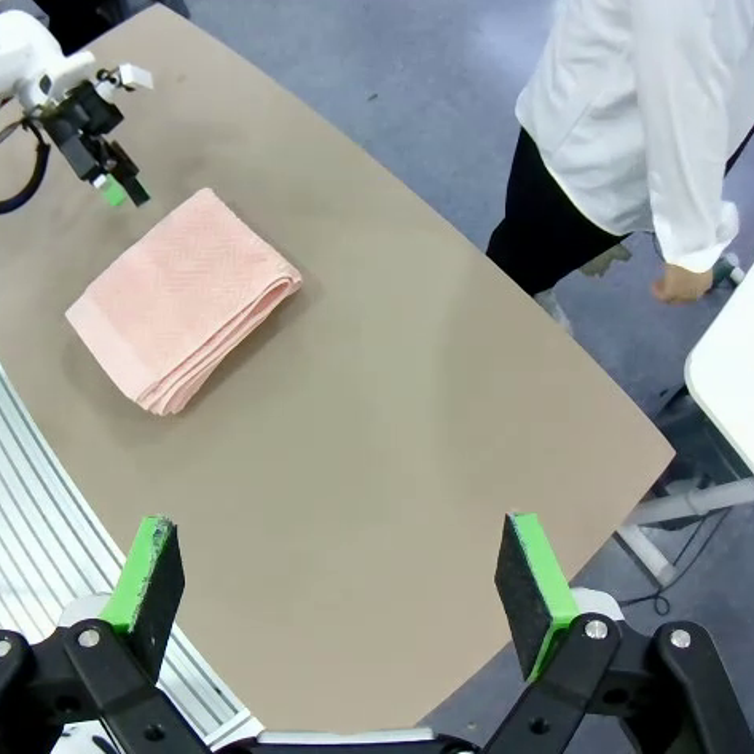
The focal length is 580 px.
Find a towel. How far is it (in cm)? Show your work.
Location: (187, 294)
Opposite edges: (108, 375), (249, 230)
Size in pixels = √((249 - 108)² + (375 - 230)²) = 202 px
True size ≈ 24.5 cm
Depth = focal length · true size / size in pixels = 580 · 24.5 / 202 = 70.3 cm
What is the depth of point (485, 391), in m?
0.677
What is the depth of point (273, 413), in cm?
68.8
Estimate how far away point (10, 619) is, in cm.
76.5
